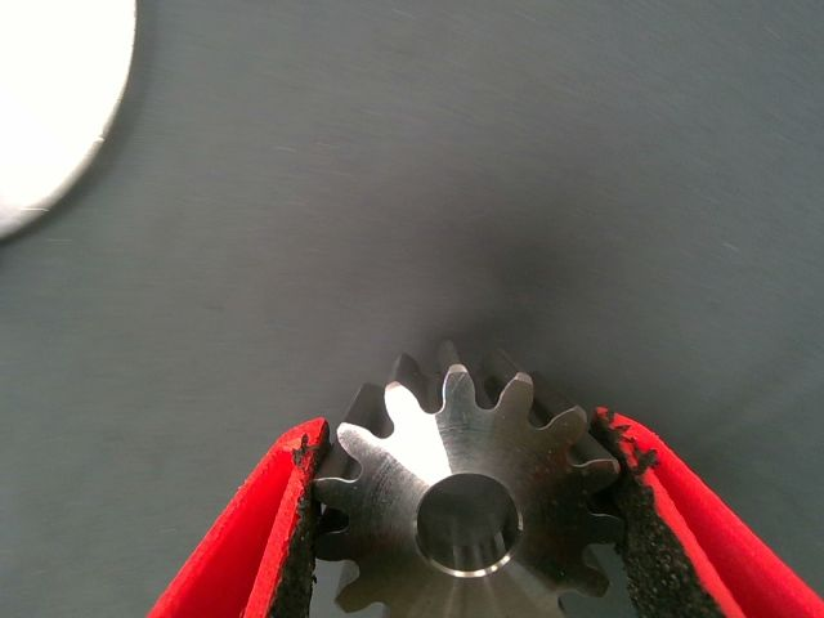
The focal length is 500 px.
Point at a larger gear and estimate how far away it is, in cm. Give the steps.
Location: (470, 502)
Opposite edges: (314, 482), (610, 482)
Apparent size = 610 − 314 = 296 px
True size ≈ 4.6 cm
Depth = focal length × true size ÷ apparent size = 500 × 4.6 ÷ 296 = 7.8 cm
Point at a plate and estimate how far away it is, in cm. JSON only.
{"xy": [52, 103], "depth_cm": 12.9}
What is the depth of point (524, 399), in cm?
7.7
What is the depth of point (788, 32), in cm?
14.4
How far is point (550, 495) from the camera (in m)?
0.078
